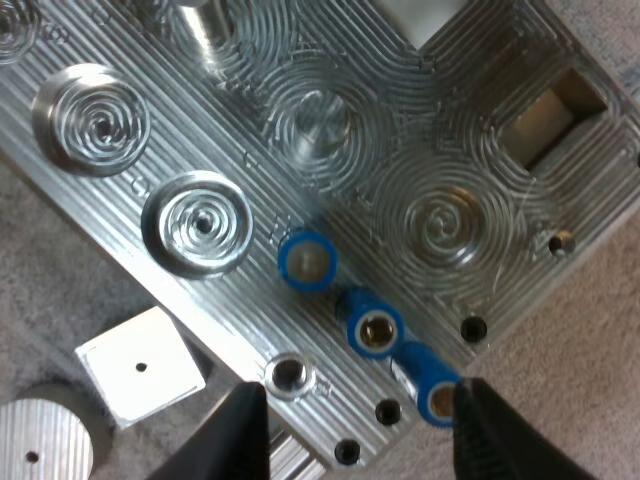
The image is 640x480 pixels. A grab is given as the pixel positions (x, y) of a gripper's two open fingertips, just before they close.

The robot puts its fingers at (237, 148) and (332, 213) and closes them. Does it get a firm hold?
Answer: No

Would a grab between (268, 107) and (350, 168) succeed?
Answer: Yes

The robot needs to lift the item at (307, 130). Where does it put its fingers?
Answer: [[267, 98], [365, 159]]

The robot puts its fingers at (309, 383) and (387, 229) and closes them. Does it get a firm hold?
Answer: Yes

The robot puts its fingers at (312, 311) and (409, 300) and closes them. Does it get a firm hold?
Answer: Yes

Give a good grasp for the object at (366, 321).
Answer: [[316, 349], [407, 280]]

